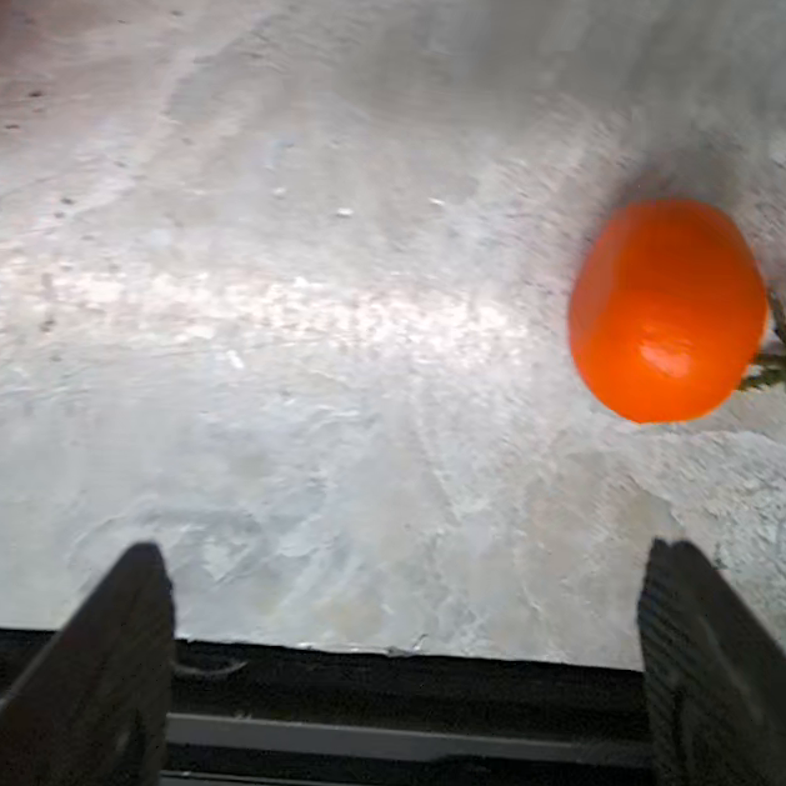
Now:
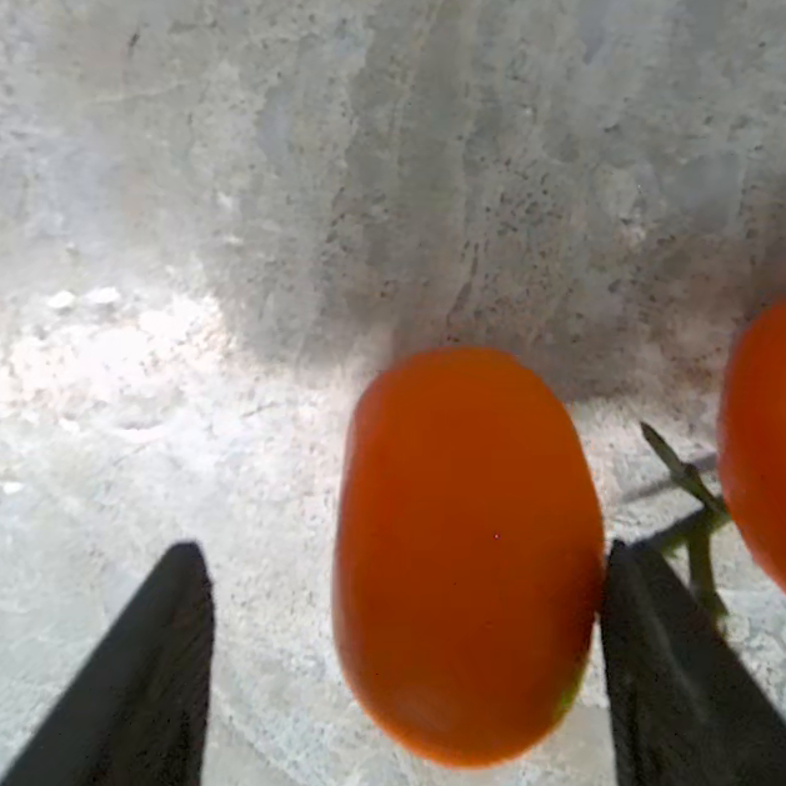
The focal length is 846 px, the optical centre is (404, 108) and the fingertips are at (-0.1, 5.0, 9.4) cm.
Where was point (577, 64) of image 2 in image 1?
[781, 60]
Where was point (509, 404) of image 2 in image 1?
[715, 233]
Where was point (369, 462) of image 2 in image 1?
[618, 247]
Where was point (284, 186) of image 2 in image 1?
[586, 76]
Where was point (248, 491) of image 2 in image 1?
[490, 269]
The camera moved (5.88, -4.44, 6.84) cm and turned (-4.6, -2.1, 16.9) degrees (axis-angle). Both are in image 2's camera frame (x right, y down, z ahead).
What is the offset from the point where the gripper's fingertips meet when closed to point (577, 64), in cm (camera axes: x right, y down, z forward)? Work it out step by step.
In image 1: (781, 60)
Lens distortion: small
Corrected for the turn = (781, 60) rotated by (4.6, 2.1, -16.9) degrees = (782, -125)
Disparity in x = 782 - 577 = 205 px
Pixels from centre = 782 - 404 = 378 px
Depth = (focal length * move right - pixels from centre * move ahead) / disparity = (846 * 5.88 - 378 * 6.84) / 205 = (4974.48 - 2585.52) / 205 = 2388.96 / 205 = 11.7 cm
Right of the camera = (x - centre x) * depth / focal length = (577 - 404) * 11.7 / 846 = 2.4 cm
Down from the camera = (y - centre y) * depth / focal length = (64 - 108) * 11.7 / 846 = -0.6 cm
From the fingertips = (right, down, depth) - fingertips = (2.4, -0.6, 11.7) - (-0.1, 5.0, 9.4) = (2.5, -5.6, 2.3) cm
Between the fingers? no
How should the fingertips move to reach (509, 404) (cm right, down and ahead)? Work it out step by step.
In image 1: (715, 233)
Lens distortion: small
Corrected for the turn = (715, 233) rotated by (4.6, 2.1, -16.9) degrees = (762, 66)
Disparity in y = 66 - 404 = -338 px
Pixels from centre = 66 - 108 = -42 px
Depth = (focal length * move down - pixels from centre * move ahead) / disparity = (846 * (-4.44) - (-42) * 6.84) / (-338) = (-3756.24 - (-287.28)) / (-338) = -3468.96 / (-338) = 10.3 cm
Right of the camera ≈ 1.3 cm
Down from the camera ≈ 3.4 cm
From the fingertips = (right, down, depth) - fingertips = (1.3, 3.4, 10.3) - (-0.1, 5.0, 9.4) = (1.4, -1.6, 0.9) cm
Between the fingers? no
